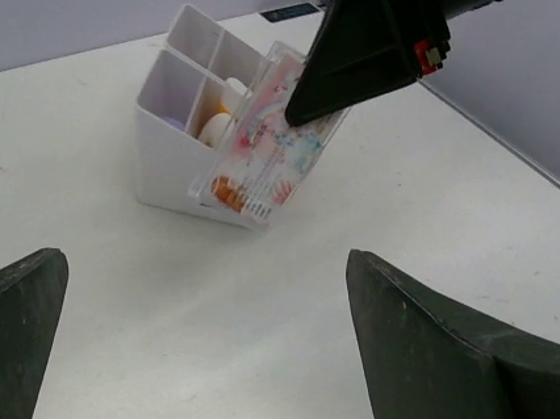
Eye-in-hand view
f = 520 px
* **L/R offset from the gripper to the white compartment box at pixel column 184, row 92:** Left 37 mm
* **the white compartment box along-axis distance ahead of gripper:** 351 mm
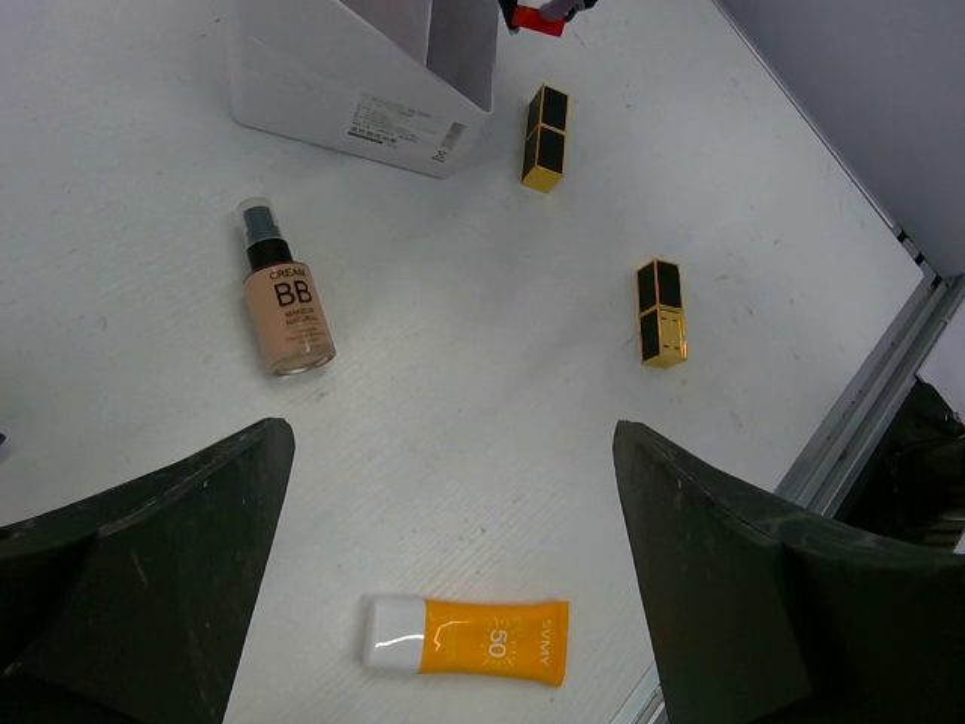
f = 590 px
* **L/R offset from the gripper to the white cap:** Left 32 mm
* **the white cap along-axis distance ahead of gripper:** 9 mm
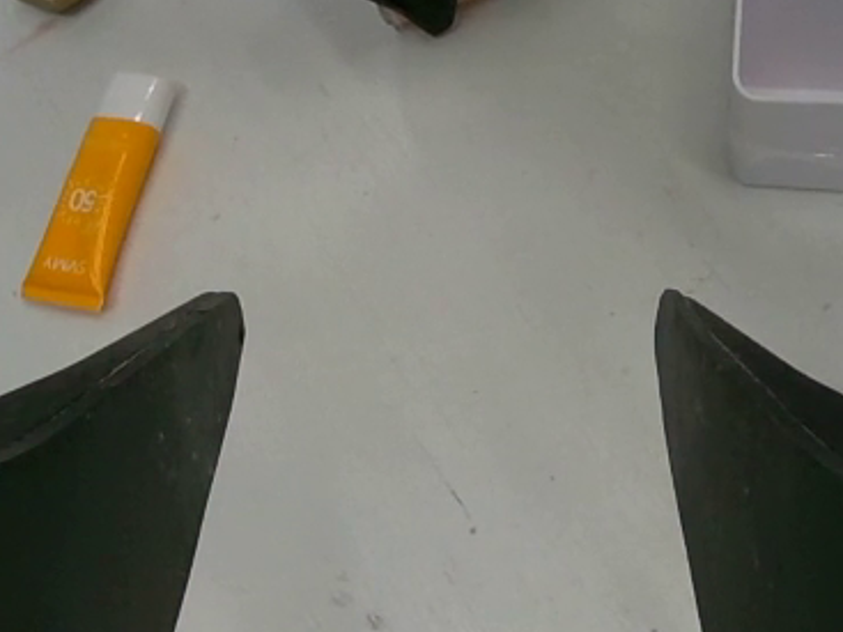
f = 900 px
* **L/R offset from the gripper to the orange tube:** Left 177 mm
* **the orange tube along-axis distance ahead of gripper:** 160 mm
